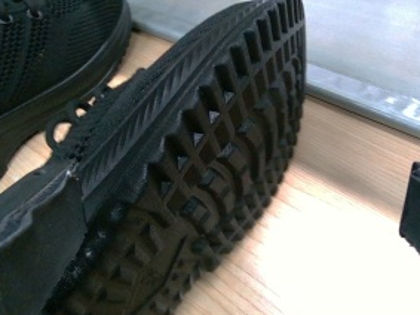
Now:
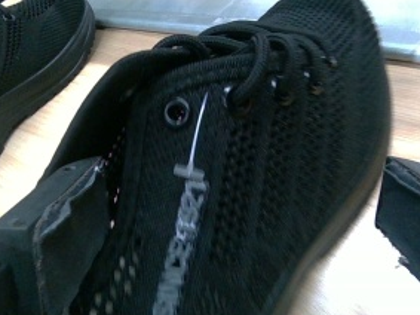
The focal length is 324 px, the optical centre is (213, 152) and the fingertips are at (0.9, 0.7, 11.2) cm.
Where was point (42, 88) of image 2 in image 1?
[62, 101]
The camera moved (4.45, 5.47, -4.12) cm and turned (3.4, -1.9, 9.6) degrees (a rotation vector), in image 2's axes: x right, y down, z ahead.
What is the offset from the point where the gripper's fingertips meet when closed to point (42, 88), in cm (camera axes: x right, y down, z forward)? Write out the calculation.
Same point in image 1: (62, 101)
Lens distortion: small
Corrected for the turn = (62, 101) rotated by (-3.4, 1.9, -9.6) degrees = (71, 145)
Disparity in y = 145 − 88 = 57 px
Pixels from centre = 145 − 152 = -7 px
Depth = (focal length × move down − pixels from centre × move ahead) / disparity = (324 × 5.47 − (-7) × (-4.12)) / 57 = (1772.28 − 28.84) / 57 = 1743.44 / 57 = 30.6 cm
Right of the camera = (x − centre x) × depth / focal length = (42 − 213) × 30.6 / 324 = -16.2 cm
Down from the camera = (y − centre y) × depth / focal length = (88 − 152) × 30.6 / 324 = -6.0 cm
From the fingertips = (right, down, depth) − fingertips = (-16.2, -6.0, 30.6) − (0.9, 0.7, 11.2) = (-17.1, -6.7, 19.4) cm
Is that point where the fingertips would close? no
